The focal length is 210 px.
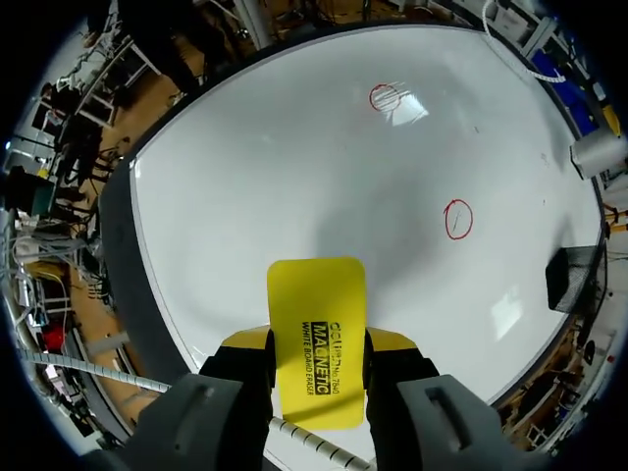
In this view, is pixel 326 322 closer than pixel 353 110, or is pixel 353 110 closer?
pixel 326 322

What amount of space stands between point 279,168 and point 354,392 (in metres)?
0.190

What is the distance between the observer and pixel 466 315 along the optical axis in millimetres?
160

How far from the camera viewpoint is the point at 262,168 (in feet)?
0.629

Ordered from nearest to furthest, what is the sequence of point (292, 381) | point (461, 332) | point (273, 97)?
1. point (292, 381)
2. point (461, 332)
3. point (273, 97)

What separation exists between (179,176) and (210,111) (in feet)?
0.316

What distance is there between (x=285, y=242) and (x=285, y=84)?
0.192 meters

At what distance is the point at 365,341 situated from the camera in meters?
0.089

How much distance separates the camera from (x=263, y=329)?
0.092 m

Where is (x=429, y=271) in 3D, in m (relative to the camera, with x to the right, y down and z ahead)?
(0.100, 0.028, 0.168)

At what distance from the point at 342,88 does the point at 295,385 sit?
0.882 feet

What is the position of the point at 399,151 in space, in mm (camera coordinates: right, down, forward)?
(78, -86, 178)

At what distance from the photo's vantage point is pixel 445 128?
0.173 m

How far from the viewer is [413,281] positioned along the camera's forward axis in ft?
0.555

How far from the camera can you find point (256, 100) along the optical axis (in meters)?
0.200

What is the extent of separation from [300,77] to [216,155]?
141 millimetres

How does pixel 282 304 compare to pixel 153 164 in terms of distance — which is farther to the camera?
pixel 153 164

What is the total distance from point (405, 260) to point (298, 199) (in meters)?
0.110

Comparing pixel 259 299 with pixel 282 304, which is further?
pixel 259 299

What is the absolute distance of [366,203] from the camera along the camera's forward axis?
0.585ft

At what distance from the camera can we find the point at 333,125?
7.36 inches

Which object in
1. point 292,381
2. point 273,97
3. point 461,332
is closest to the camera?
point 292,381

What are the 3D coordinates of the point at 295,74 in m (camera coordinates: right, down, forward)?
(-0.029, -0.209, 0.197)
